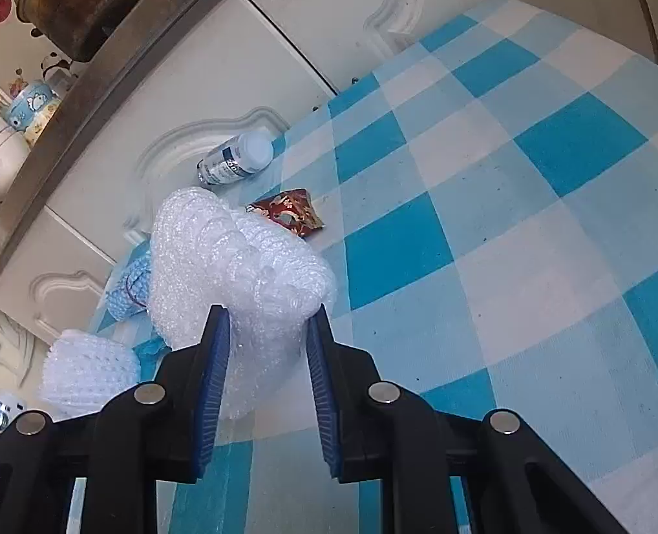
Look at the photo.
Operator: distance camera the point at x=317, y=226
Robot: 257 millimetres
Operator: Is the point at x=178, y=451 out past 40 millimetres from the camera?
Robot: yes
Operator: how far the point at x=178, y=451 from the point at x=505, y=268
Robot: 139 millimetres
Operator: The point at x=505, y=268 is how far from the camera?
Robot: 156 millimetres
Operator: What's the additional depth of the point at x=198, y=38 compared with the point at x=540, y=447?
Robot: 272 millimetres
